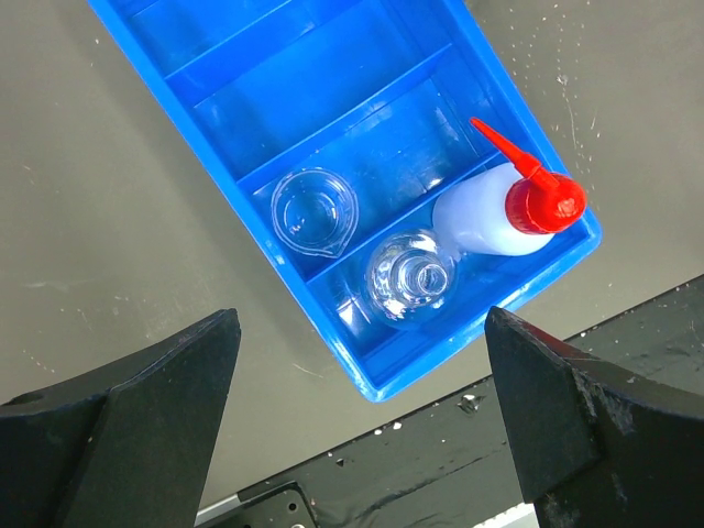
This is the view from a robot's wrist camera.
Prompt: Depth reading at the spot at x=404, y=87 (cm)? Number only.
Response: 33.4

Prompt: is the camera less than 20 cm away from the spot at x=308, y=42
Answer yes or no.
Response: no

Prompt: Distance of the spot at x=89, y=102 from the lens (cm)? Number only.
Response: 33.3

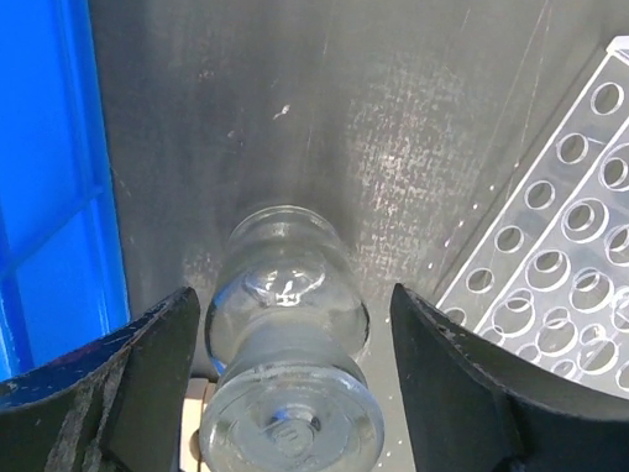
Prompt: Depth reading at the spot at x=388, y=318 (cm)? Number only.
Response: 19.6

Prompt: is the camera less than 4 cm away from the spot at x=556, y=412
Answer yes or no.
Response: no

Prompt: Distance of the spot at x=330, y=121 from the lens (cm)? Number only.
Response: 16.5

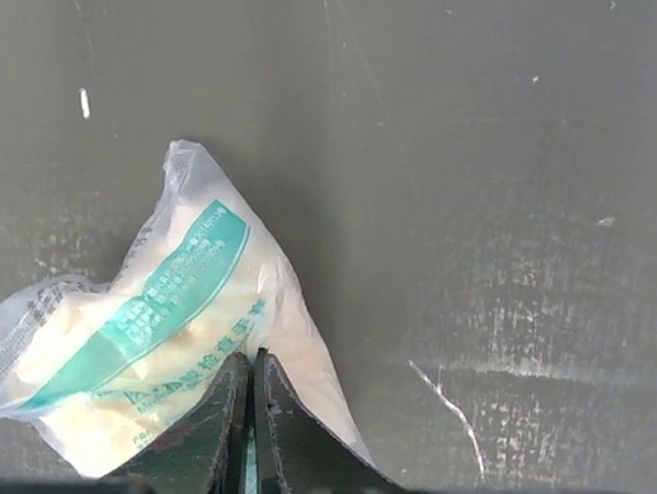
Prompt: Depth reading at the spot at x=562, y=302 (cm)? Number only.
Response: 16.2

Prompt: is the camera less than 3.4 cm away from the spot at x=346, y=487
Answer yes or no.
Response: no

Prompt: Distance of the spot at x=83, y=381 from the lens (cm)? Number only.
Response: 14.2

